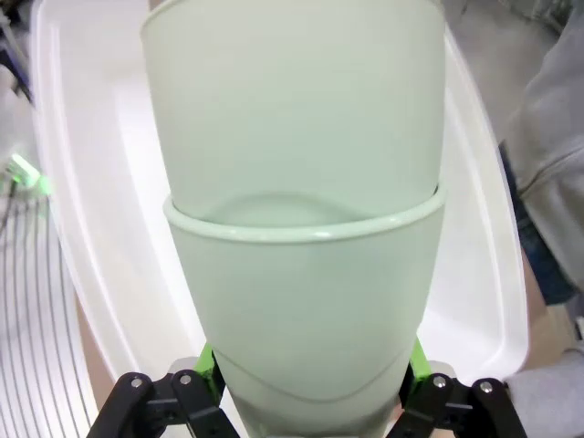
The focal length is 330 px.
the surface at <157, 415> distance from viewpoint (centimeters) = 8.6
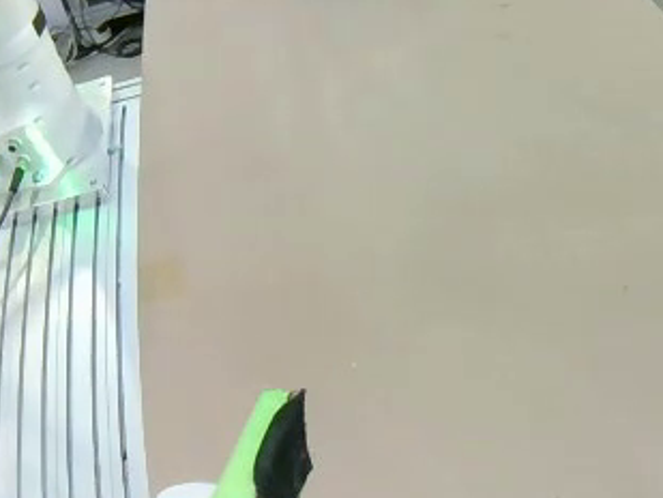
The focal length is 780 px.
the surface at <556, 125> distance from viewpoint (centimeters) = 70.6
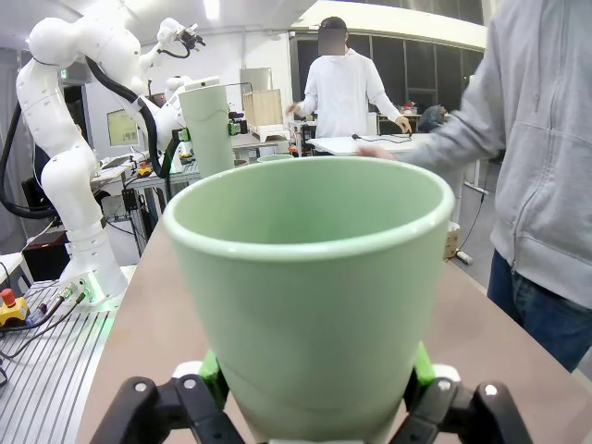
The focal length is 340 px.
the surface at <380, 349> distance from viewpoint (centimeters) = 7.6
